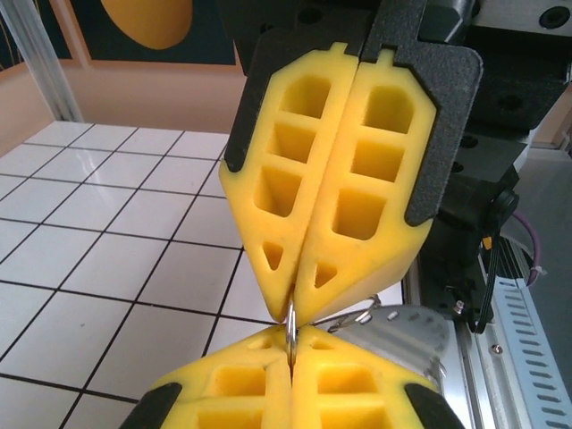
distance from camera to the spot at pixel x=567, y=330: 365 millimetres
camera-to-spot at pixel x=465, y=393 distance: 319 millimetres
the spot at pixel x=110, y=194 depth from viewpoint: 551 millimetres
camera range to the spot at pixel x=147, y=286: 417 millimetres
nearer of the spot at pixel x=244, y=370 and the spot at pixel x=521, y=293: The spot at pixel x=244, y=370
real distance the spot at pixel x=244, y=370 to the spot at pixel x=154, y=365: 318 millimetres
